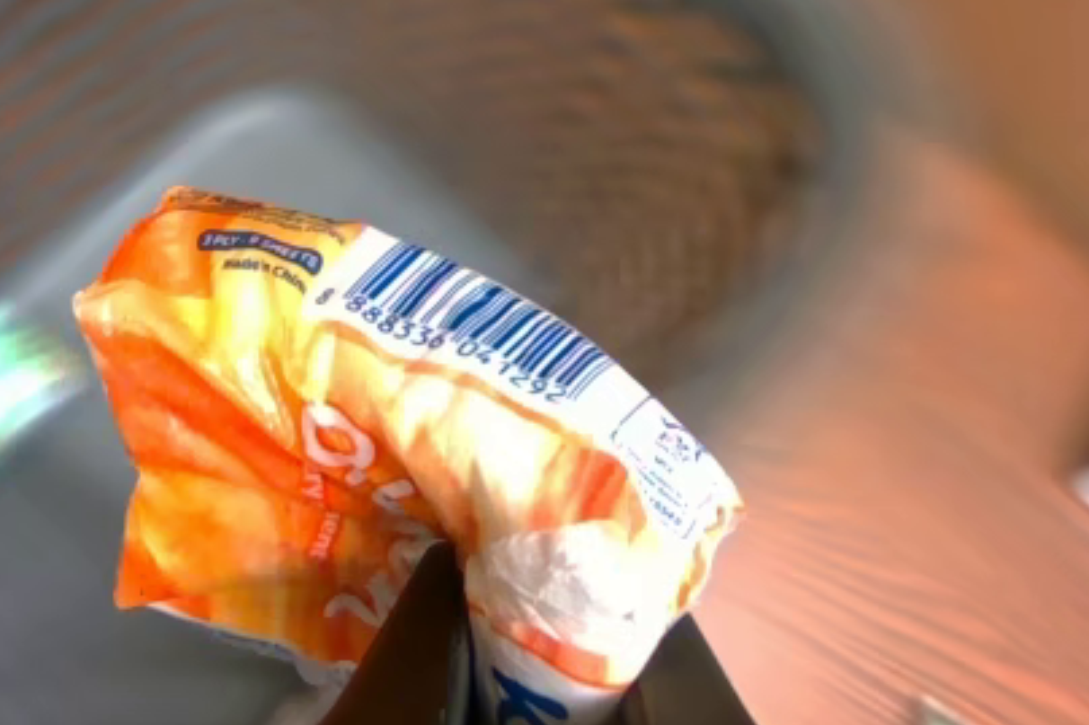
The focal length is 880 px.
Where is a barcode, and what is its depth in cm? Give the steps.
Position in the image: (421, 292)
Endpoints: (366, 273), (599, 372)
Span in the image = sqrt((599 - 366)^2 + (372 - 273)^2) = 253 px
True span ≈ 2.6 cm
Depth = focal length * true span / span in the image = 880 * 2.6 / 253 = 9.0 cm
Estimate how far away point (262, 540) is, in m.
0.102
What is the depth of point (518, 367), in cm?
8.0
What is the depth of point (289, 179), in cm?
46.5
